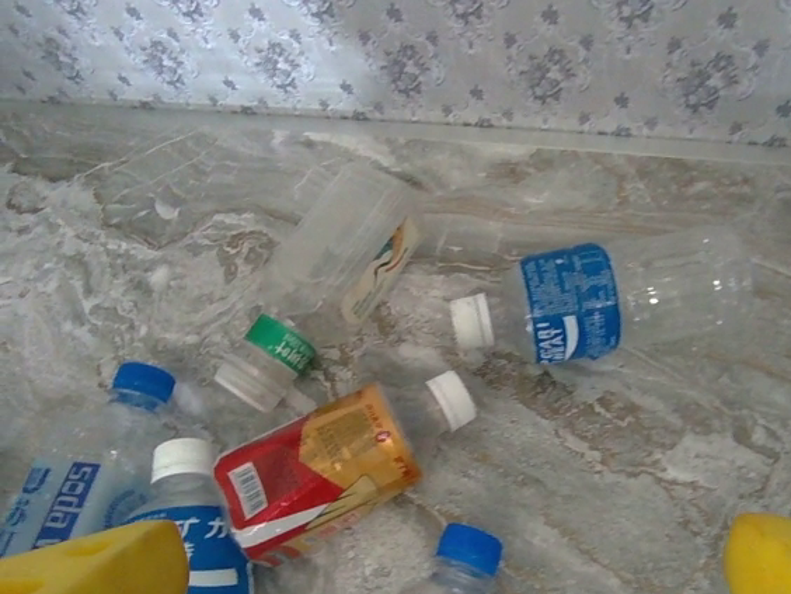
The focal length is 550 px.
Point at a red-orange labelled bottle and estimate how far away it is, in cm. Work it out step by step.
Position in the image: (316, 471)
Edge pixels: (230, 520), (474, 403)
Apparent span = sqrt((474 - 230)^2 + (520 - 403)^2) = 271 px
Real span ≈ 13.0 cm
Distance = focal length * real span / apparent span = 550 * 13.0 / 271 = 26.4 cm
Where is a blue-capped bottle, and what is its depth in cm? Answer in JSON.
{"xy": [456, 590], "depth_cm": 24.4}
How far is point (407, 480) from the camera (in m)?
0.28
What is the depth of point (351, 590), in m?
0.28
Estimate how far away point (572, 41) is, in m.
0.39
